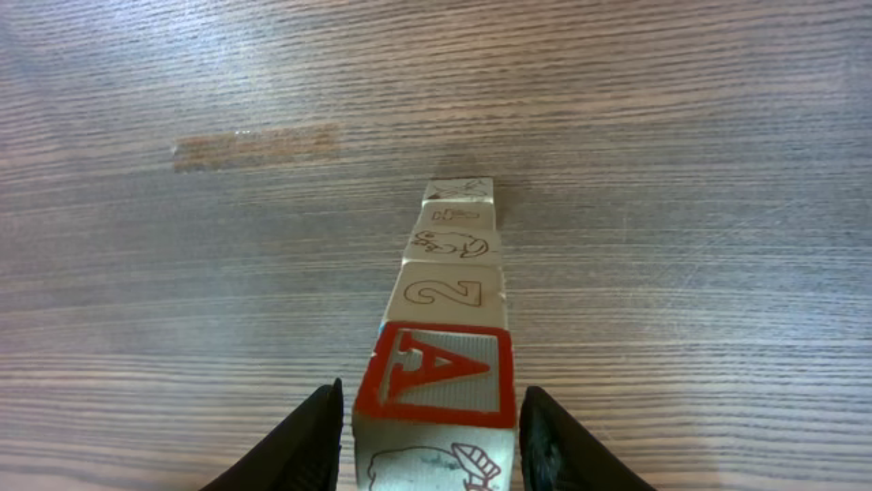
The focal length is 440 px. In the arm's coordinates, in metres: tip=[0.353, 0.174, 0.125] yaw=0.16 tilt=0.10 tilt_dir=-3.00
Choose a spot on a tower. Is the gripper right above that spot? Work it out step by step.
Tower: pixel (453, 289)
Spot straight below the gripper: (430, 406)
Error right in the picture ≈ 0.002 m
Error up in the picture ≈ 0.012 m
Picture right, in the arm's axes = (cos(yaw), sin(yaw)) = (cos(0.16), sin(0.16)) = (0.987, 0.159)
Picture up, in the arm's axes = (-sin(yaw), cos(yaw)) = (-0.159, 0.987)
Move = error right × picture right + error up × picture up = 0.002 × (0.987, 0.159) + 0.012 × (-0.159, 0.987) = (0.000, 0.012) m
Target = tip + move = (0.353, 0.174) + (0.000, 0.012) = (0.353, 0.186) m
Length of the move = √(0.000² + 0.012²) = 0.012 m
Lined up (within 0.02 m)? 0.012 < 0.02, so yes
